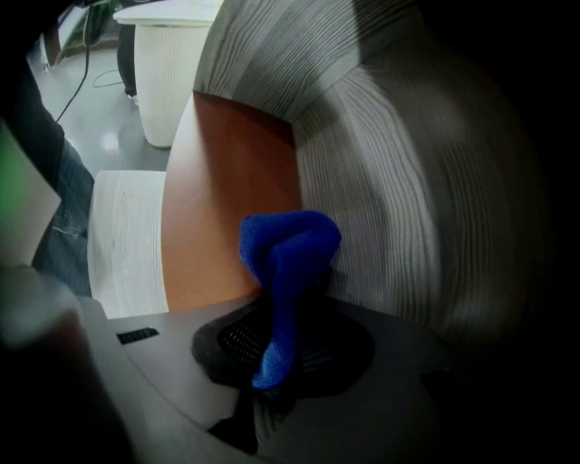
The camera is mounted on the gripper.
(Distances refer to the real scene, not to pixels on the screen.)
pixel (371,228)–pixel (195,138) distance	16.6 centimetres
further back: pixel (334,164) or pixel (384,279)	pixel (334,164)
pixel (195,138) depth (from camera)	9.3 centimetres
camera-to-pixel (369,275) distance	9.7 centimetres
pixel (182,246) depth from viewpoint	8.4 centimetres
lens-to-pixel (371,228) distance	9.6 centimetres
